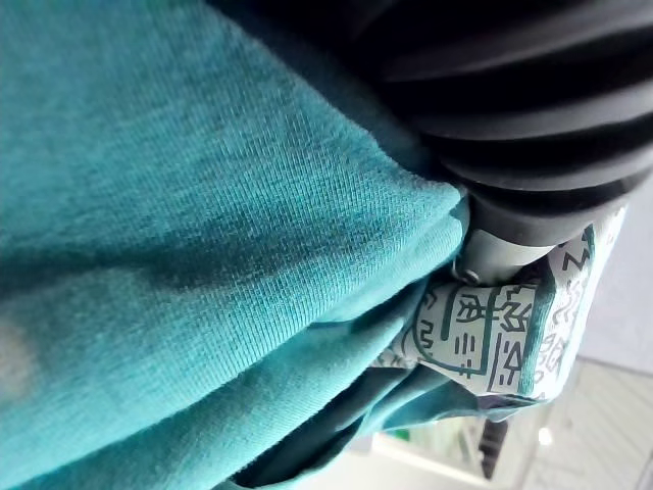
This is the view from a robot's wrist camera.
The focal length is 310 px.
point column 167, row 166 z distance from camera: 5 centimetres
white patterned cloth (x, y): column 501, row 338
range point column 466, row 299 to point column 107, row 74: 9 centimetres
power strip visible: no
